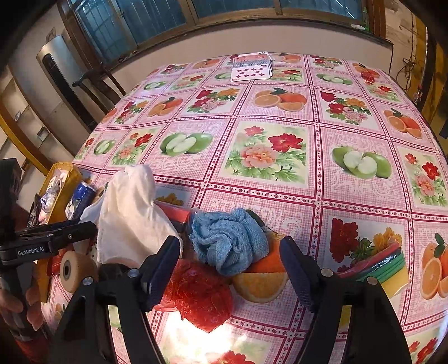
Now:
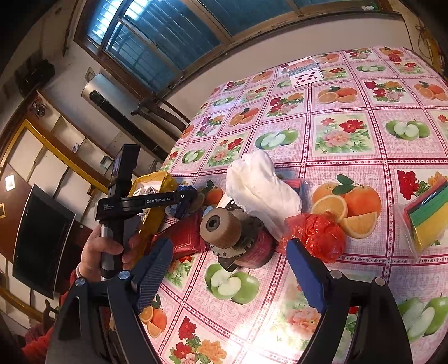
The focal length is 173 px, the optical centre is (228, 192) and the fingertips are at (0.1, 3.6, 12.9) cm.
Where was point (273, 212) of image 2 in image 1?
[147, 252]
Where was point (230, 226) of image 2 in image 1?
[77, 280]
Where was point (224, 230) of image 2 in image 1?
[73, 283]
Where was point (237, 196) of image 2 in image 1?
[109, 224]
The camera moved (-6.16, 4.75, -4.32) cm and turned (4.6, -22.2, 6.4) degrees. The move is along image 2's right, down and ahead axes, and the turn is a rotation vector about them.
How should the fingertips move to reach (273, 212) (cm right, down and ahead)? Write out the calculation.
Same point in image 1: (147, 252)
Lens distortion: too large to triangulate
Estimated depth ≈ 19.0 cm
Right of the camera ≈ 5.1 cm
Down from the camera ≈ 2.2 cm
From the fingertips = (right, down, depth) − fingertips = (5.1, 2.2, 19.0) − (0.1, 3.6, 12.9) = (5.0, -1.4, 6.1) cm
Between the fingers? no
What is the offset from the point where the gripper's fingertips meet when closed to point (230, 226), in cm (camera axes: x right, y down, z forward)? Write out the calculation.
Same point in image 1: (77, 280)
Lens distortion: too large to triangulate
Estimated depth ≈ 14.0 cm
Right of the camera = (x − centre x) × depth ÷ focal length = (230 − 228) × 14.0 ÷ 173 = 0.2 cm
Down from the camera = (y − centre y) × depth ÷ focal length = (226 − 192) × 14.0 ÷ 173 = 2.8 cm
From the fingertips = (right, down, depth) − fingertips = (0.2, 2.8, 14.0) − (0.1, 3.6, 12.9) = (0.1, -0.8, 1.1) cm
Between the fingers? maybe
